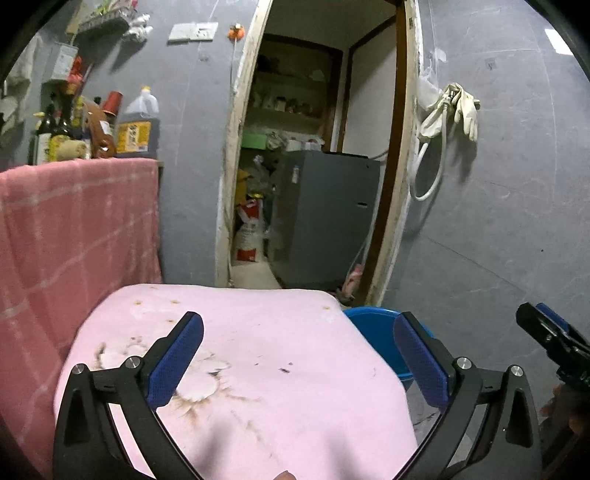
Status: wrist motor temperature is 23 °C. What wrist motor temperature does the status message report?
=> The reported wrist motor temperature is 23 °C.
Which is nearer to us in this shot, the surface at 453,127 or the pink-covered table located at 258,369?
=> The pink-covered table located at 258,369
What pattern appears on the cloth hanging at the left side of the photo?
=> The cloth has a plaid pattern of pale lines.
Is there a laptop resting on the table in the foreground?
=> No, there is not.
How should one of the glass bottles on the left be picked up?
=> Grip it gently and keep it upright.
